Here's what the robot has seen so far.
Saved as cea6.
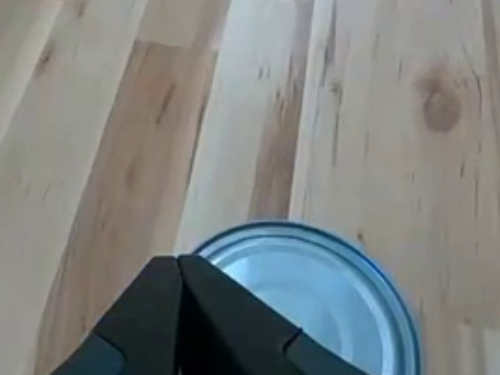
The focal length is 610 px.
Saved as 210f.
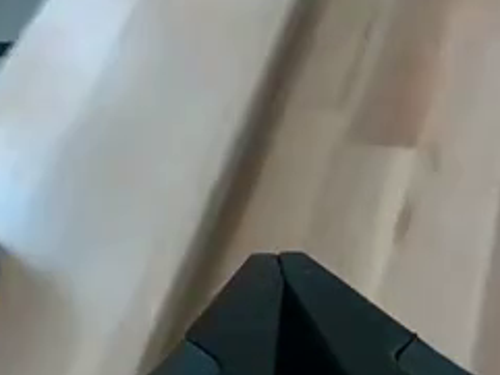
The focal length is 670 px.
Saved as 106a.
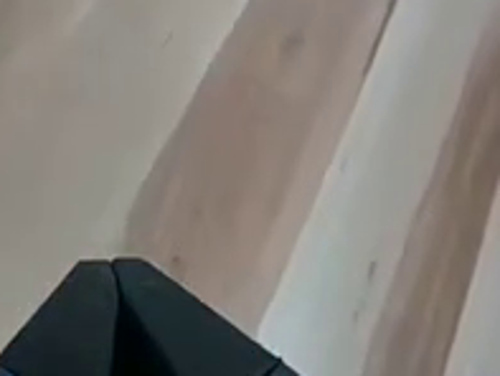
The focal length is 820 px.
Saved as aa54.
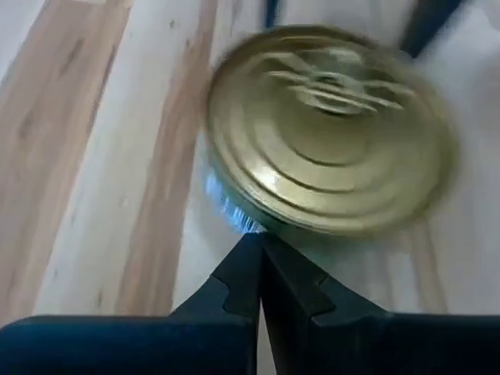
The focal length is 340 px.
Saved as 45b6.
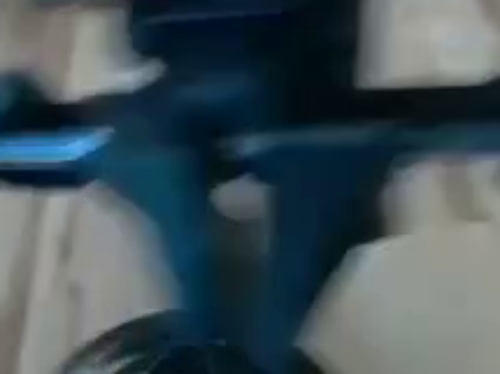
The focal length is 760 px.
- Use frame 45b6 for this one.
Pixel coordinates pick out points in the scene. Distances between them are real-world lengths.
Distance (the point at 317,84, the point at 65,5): 288 millimetres
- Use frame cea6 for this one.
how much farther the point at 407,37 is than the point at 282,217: 69 millimetres
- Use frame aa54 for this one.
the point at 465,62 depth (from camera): 193 millimetres
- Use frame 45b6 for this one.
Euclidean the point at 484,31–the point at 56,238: 258 millimetres
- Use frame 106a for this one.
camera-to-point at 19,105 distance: 233 millimetres
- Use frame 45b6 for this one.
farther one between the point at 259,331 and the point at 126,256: the point at 126,256
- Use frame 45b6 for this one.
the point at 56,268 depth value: 277 millimetres
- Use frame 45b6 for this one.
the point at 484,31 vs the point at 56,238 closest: the point at 56,238
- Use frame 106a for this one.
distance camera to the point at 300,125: 251 millimetres
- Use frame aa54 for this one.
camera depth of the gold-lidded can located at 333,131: 109 millimetres
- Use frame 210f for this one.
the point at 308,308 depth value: 85 millimetres
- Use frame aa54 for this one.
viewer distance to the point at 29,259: 110 millimetres
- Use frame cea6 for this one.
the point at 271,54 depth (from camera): 313 millimetres
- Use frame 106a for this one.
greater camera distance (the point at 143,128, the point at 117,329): the point at 143,128
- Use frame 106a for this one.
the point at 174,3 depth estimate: 268 millimetres
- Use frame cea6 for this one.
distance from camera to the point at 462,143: 301 millimetres
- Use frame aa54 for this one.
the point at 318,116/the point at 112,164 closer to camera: the point at 318,116
